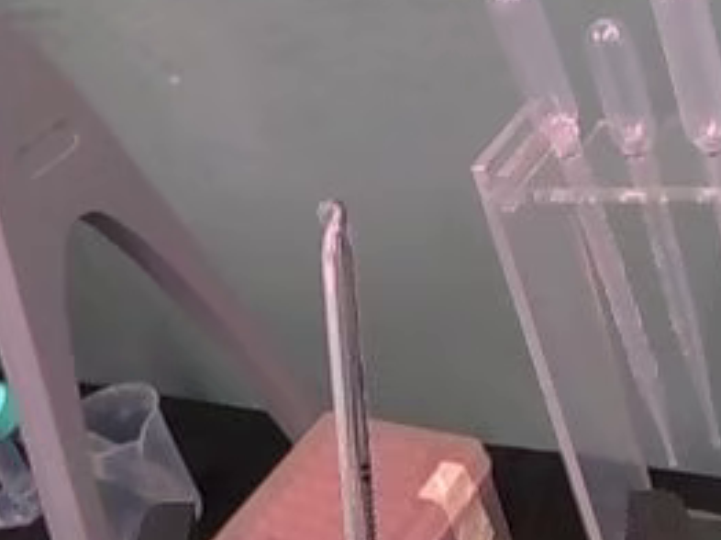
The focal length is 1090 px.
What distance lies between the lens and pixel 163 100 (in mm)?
909

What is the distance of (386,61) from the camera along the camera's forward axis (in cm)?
76.0

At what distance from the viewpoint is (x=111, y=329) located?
1195 mm

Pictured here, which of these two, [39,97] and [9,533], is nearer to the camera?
[39,97]

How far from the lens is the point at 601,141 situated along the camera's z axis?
33.6 centimetres

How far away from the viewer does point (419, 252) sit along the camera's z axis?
2.801 ft

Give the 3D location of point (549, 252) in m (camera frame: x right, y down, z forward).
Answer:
(0.061, -0.006, 0.357)

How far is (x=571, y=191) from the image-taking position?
324 mm

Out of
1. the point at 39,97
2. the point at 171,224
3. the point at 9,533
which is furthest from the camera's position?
the point at 9,533

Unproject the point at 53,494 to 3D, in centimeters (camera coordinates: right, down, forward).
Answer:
(-11.0, 8.0, 39.6)

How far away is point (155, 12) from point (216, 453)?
1.352ft

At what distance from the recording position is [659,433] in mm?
434

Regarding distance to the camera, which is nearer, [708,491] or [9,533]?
[708,491]

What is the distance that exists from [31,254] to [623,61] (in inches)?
8.14

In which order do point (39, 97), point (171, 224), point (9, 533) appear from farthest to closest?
point (9, 533) → point (171, 224) → point (39, 97)

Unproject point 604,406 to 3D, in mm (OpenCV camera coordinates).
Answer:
(87, 48, 397)

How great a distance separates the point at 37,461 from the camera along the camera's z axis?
396 millimetres

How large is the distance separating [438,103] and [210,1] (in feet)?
0.656

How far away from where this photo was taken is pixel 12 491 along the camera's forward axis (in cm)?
59.7

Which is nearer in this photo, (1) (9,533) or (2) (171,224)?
(2) (171,224)

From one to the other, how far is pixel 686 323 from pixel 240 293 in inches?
26.77

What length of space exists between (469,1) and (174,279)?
34.5 centimetres

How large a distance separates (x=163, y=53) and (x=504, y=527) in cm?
55.1
